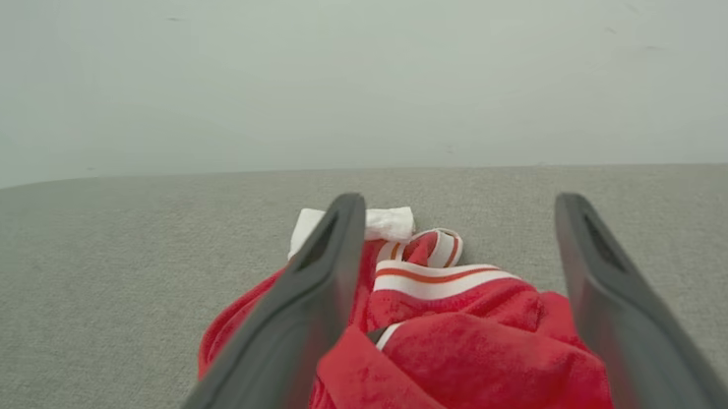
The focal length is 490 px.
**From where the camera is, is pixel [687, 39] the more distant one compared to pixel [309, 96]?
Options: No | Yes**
No

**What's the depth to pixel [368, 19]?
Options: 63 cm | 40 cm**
63 cm

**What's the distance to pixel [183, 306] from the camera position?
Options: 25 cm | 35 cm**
35 cm

